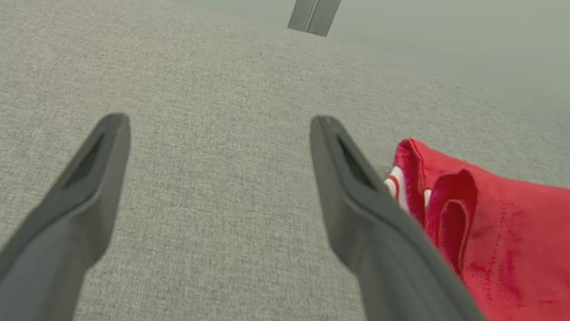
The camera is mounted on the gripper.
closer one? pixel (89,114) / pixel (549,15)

Pretty sure it's pixel (89,114).

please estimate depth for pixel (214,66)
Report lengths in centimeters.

Depth: 35.1 centimetres.

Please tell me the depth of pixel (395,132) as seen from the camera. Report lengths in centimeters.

35.1 centimetres.

